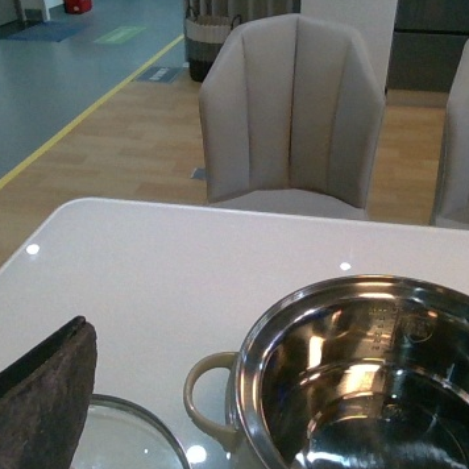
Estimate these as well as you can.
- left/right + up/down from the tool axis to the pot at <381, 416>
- right: 9.5 cm / down: 29.4 cm
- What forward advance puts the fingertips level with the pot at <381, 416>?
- 23.0 cm
